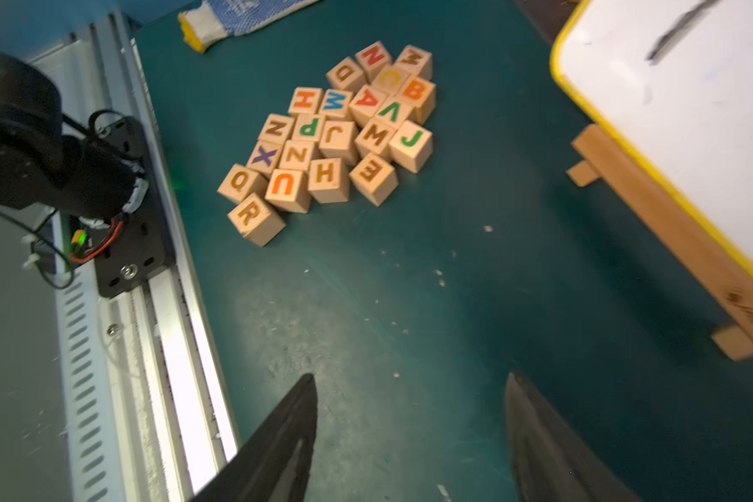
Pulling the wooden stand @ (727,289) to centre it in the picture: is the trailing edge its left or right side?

Right

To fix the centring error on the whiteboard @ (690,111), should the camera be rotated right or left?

Right

